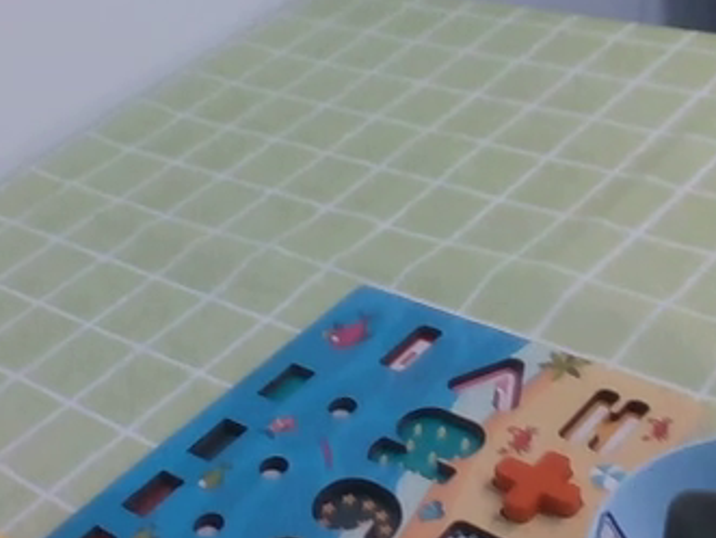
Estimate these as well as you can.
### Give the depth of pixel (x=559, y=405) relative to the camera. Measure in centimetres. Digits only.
54.1

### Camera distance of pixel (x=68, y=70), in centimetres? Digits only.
83.3

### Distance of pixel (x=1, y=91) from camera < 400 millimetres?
nope

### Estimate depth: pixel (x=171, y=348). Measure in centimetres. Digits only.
62.4

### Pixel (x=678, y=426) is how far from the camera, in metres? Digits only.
0.524

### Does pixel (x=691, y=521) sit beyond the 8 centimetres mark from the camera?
yep

